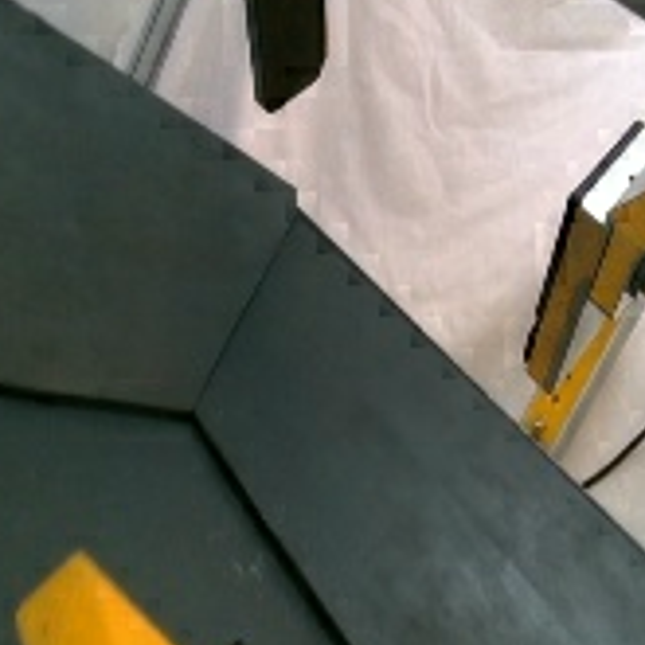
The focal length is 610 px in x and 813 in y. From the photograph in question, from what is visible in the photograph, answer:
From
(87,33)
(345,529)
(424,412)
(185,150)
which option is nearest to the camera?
(345,529)

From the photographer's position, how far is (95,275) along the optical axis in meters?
0.468

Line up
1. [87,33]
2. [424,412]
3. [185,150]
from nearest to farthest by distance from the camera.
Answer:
1. [424,412]
2. [185,150]
3. [87,33]

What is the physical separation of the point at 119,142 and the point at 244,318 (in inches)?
6.44

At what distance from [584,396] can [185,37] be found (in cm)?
74.1

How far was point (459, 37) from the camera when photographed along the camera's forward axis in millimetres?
705

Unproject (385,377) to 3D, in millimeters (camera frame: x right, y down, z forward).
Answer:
(56, 36, 537)

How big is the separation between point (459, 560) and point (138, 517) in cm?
22.3

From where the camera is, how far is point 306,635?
0.412 metres

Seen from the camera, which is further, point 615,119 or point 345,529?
point 615,119

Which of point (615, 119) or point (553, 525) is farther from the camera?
point (615, 119)

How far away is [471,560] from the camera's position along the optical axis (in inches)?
17.27

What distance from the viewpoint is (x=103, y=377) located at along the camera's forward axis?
0.465m

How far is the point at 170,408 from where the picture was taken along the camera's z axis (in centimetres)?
51.1

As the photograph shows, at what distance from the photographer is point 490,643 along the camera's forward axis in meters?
0.405

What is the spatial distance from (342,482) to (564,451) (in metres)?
0.231

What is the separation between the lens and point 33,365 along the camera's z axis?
424mm

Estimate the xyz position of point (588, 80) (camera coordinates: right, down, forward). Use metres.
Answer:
(0.273, -0.187, 0.607)

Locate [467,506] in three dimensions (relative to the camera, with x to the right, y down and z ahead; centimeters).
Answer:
(11.1, 10.6, 46.3)

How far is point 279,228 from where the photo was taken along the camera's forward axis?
2.114 feet

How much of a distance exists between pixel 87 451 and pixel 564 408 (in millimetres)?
393

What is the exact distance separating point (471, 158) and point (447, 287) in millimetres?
112

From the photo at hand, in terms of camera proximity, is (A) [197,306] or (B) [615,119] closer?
(A) [197,306]
